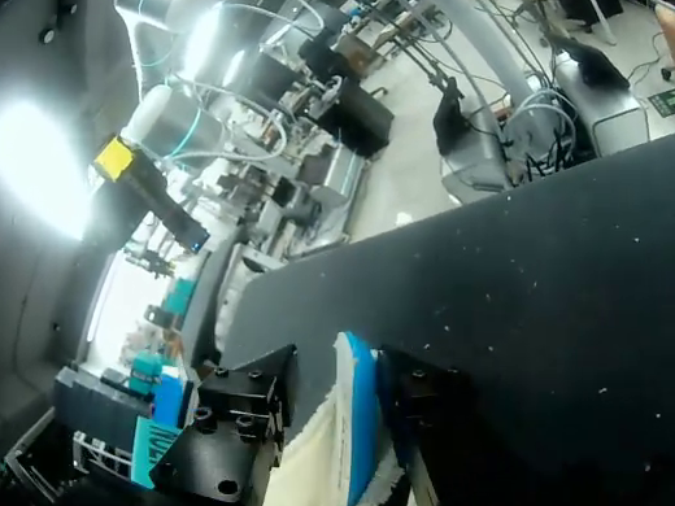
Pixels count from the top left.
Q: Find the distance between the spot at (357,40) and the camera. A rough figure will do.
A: approx. 123 in
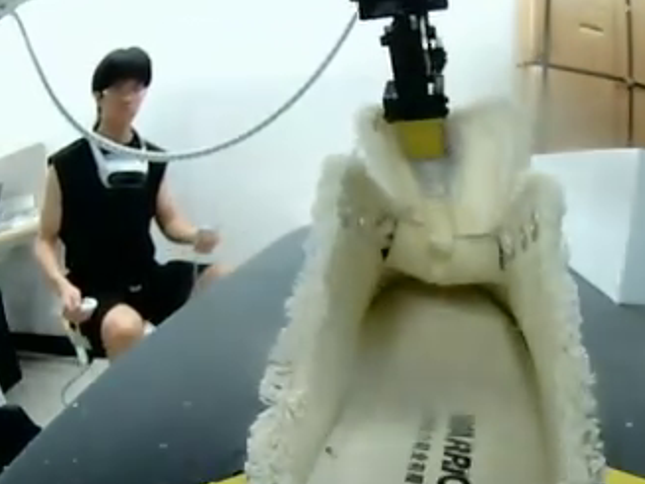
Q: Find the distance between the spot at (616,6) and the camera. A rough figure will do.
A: approx. 44 in
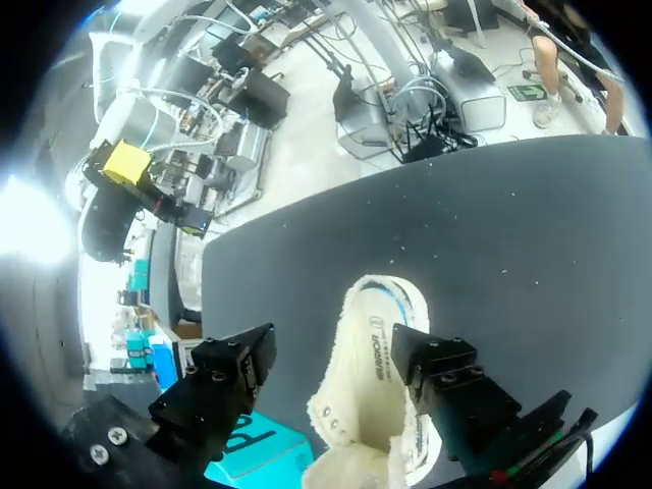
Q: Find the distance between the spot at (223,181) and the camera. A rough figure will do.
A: approx. 75 in
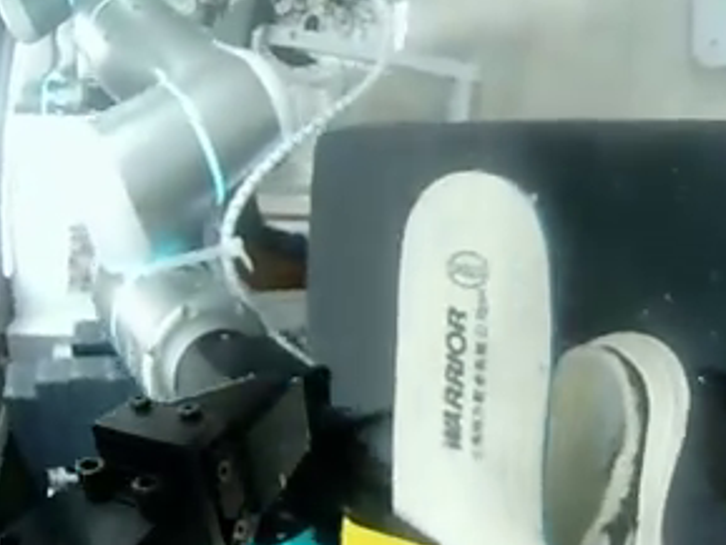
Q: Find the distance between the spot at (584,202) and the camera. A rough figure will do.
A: approx. 13 in
